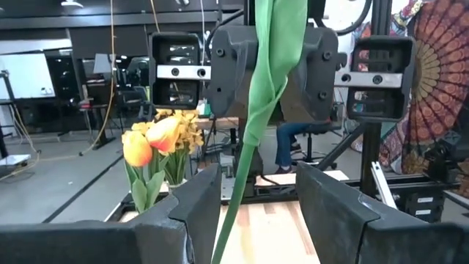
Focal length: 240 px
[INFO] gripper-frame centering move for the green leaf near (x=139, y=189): left 13.6 cm, then down 11.5 cm
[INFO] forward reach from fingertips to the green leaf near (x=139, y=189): 16.5 cm
